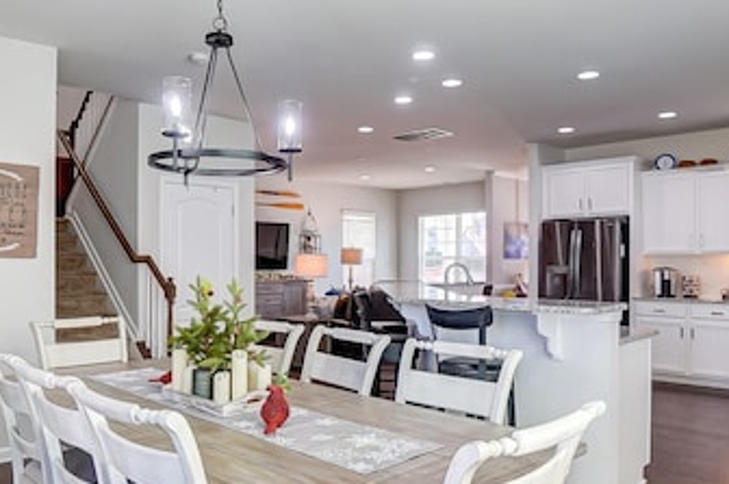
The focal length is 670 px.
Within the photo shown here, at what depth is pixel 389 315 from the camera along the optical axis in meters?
6.12

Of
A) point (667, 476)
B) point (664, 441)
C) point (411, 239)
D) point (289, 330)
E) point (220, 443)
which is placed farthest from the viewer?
point (411, 239)

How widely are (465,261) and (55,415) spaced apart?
1076 cm

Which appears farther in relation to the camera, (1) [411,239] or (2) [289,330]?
(1) [411,239]

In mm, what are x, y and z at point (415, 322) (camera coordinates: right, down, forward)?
(330, 533, 4424)

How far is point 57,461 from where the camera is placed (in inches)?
80.1

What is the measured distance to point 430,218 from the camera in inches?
503

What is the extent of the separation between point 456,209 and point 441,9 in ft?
28.4

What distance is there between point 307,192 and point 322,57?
718 centimetres

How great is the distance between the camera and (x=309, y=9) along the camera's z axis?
12.3 ft

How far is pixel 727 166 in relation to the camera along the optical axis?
6.87m

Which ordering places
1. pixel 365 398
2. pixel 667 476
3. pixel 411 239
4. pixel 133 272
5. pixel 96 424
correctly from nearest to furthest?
pixel 96 424, pixel 365 398, pixel 667 476, pixel 133 272, pixel 411 239

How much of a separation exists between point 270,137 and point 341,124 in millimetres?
1060

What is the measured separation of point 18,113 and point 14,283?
1.08m

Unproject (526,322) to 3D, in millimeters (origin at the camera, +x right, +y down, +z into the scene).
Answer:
(916, 461, 3851)

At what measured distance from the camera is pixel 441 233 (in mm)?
12669

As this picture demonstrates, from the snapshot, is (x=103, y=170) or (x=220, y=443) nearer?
(x=220, y=443)

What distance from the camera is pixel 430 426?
219 centimetres

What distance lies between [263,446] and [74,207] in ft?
19.0

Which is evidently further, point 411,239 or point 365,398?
point 411,239

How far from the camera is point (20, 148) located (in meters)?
4.22

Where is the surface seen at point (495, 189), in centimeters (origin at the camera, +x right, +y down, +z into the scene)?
(210, -83, 1094)

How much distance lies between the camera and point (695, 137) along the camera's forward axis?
734cm
